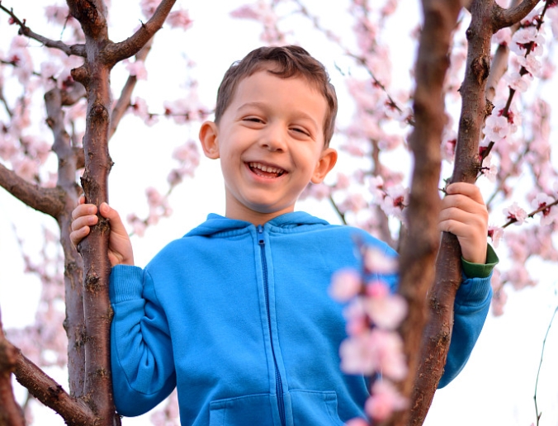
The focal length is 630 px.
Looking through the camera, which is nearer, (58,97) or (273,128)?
(273,128)

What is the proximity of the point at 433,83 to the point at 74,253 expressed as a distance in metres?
1.98

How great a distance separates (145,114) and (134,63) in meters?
0.91

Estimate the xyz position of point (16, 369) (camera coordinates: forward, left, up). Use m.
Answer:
(1.30, 0.54, -0.32)

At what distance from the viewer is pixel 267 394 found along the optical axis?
1590 millimetres

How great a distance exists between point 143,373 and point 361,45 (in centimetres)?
363

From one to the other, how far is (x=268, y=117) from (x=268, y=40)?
339 cm

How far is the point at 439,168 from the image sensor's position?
0.54 meters

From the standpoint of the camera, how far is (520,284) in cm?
502

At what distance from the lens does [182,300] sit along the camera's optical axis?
1.80 m

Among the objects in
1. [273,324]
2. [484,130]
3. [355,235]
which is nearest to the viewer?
[355,235]

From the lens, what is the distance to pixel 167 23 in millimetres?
3645

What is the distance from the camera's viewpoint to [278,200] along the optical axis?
1866 mm

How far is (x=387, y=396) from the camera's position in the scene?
63 cm

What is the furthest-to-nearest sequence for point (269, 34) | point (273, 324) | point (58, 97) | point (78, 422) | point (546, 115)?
1. point (269, 34)
2. point (546, 115)
3. point (58, 97)
4. point (273, 324)
5. point (78, 422)

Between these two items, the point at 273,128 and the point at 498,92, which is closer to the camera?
the point at 273,128

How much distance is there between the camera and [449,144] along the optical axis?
252 centimetres

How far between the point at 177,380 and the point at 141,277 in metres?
0.31

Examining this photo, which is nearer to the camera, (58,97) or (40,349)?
(58,97)

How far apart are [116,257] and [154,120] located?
1935mm

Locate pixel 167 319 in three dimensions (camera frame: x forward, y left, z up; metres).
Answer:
(1.76, 0.31, -0.30)

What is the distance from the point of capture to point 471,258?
1.47m

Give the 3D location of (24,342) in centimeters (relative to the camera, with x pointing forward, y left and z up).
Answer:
(521, 211, -107)
